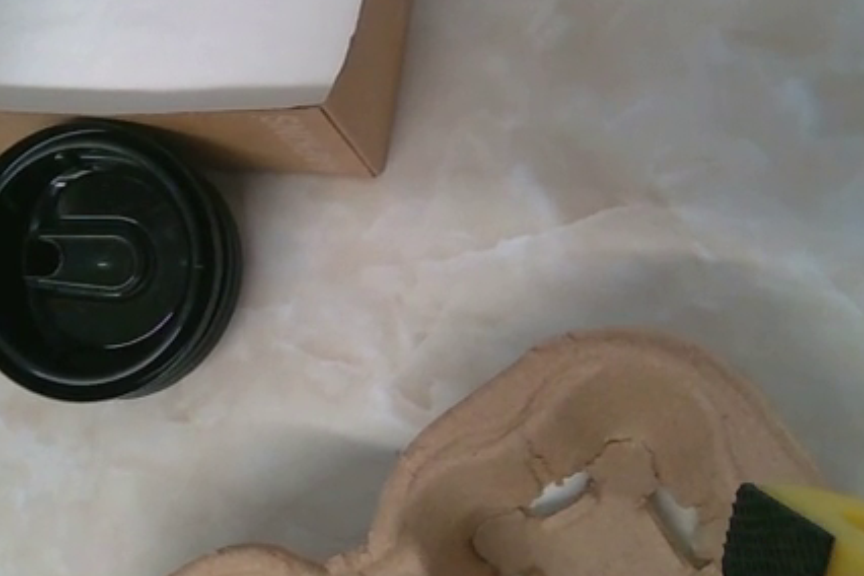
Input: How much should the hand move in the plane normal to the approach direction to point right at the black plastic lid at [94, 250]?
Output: left: 3.4 inches, down: 2.2 inches
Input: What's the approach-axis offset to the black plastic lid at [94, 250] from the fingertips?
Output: 7.0 inches
